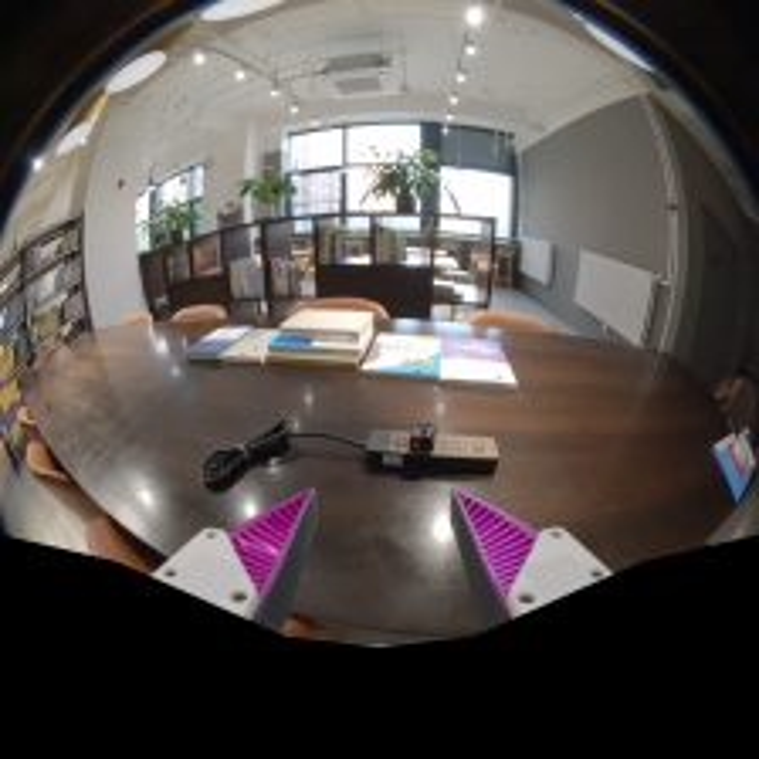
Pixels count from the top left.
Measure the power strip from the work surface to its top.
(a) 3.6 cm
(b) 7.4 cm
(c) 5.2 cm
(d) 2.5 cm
a
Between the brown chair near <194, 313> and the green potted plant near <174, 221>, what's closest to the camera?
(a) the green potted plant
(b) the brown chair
b
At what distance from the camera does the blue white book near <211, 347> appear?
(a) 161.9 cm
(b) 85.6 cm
b
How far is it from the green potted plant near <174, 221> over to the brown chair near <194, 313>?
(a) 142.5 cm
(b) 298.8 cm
a
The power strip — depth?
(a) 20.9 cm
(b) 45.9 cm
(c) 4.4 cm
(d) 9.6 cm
b
